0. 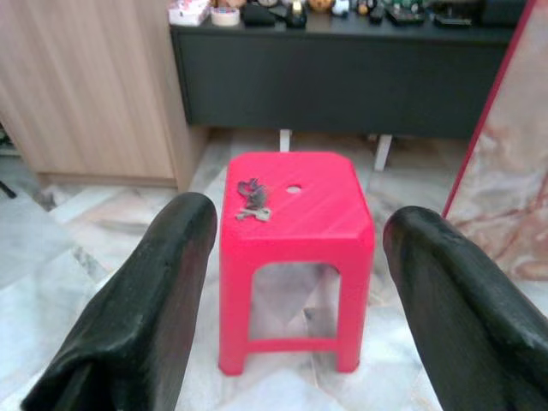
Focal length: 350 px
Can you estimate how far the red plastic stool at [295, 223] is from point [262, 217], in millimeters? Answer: 57
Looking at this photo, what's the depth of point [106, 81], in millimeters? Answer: 1005
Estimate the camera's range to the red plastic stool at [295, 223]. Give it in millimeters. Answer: 578
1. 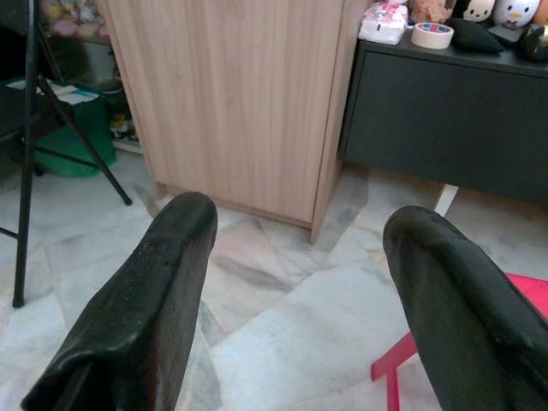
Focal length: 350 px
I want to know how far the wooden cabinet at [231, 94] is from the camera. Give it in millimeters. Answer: 820
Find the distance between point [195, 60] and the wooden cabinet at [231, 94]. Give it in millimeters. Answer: 110
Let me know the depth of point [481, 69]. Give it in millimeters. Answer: 768
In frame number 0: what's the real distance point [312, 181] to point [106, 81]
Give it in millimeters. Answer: 730
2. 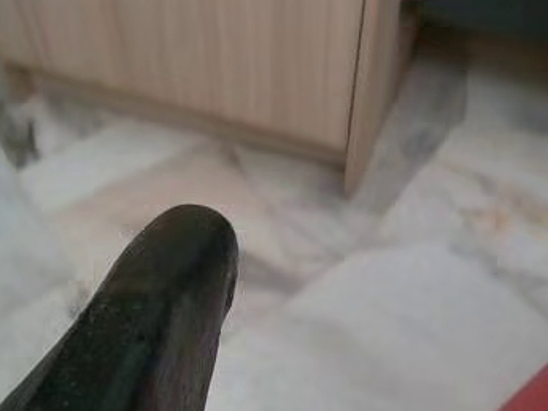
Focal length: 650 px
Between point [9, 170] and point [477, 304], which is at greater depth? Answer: point [9, 170]
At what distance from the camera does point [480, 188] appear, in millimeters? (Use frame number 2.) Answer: 941
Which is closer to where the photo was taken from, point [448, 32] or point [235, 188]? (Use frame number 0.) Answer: point [235, 188]
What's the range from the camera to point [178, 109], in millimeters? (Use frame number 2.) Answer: 938
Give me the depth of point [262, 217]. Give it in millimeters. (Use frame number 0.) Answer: 580
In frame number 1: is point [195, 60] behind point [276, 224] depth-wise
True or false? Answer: False.
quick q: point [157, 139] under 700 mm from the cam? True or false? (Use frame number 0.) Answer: False.
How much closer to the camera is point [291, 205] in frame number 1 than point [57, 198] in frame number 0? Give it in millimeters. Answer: 281
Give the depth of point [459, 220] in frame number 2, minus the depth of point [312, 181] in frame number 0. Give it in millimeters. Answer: 229
